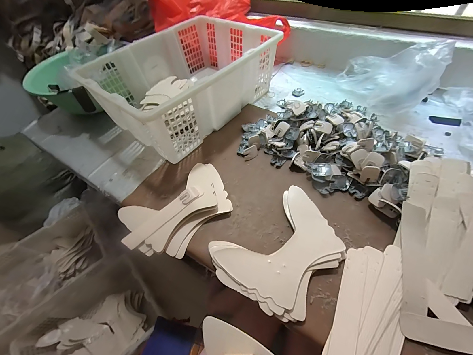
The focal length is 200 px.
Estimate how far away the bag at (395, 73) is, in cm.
57.1
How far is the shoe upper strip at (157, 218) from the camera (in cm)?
40.6
